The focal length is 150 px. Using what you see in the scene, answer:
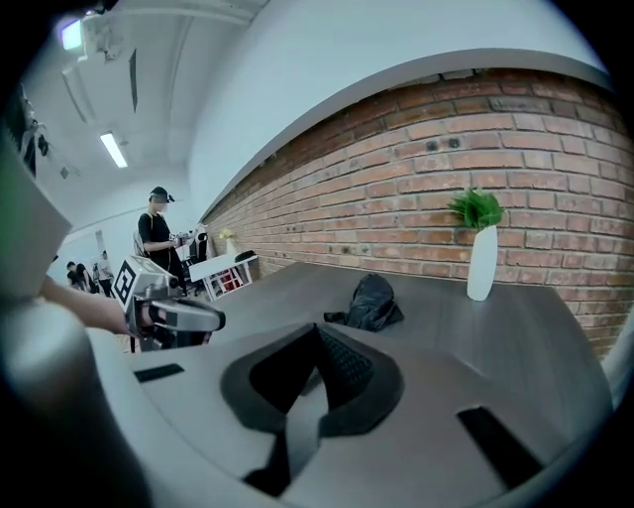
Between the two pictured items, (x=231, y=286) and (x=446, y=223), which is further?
(x=231, y=286)

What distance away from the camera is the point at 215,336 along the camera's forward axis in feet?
1.216

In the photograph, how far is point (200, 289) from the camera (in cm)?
249.7

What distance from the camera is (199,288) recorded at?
8.230 ft

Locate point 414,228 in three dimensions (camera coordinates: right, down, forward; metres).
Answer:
(0.345, -0.075, 0.471)

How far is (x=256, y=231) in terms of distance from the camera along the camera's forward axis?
1261 millimetres

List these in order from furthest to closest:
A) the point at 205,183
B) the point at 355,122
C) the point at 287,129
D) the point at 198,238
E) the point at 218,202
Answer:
the point at 198,238 → the point at 218,202 → the point at 205,183 → the point at 287,129 → the point at 355,122

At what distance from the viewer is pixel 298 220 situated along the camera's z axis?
85.5 centimetres

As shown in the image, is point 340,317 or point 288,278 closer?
point 340,317

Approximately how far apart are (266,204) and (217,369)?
3.613 feet

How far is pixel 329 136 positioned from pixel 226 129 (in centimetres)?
96.3

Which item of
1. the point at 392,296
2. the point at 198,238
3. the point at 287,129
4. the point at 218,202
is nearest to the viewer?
the point at 392,296

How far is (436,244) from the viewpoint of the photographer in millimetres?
433

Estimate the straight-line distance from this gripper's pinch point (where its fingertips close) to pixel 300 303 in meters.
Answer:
0.421

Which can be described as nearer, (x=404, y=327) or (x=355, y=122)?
(x=404, y=327)

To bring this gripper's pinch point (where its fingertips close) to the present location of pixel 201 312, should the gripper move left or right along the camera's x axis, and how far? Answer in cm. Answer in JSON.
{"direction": "left", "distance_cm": 14.8}

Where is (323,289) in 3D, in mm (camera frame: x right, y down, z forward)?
(25, 152, 566)

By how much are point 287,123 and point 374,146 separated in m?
0.376

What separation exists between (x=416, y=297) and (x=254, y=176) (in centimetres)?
124.6

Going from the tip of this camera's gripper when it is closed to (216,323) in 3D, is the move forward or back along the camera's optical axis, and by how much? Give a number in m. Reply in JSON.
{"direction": "forward", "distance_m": 0.062}

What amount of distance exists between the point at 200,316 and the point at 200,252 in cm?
337.1

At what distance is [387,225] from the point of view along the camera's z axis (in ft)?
1.751

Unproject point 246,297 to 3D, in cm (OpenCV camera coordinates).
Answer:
(-31.1, 20.8, 60.5)

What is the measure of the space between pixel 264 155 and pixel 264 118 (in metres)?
0.210

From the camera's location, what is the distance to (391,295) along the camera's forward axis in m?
0.366

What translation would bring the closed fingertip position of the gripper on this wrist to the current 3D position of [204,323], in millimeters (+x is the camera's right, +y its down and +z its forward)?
(-143, 46, 53)

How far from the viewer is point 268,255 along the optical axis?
3.983ft
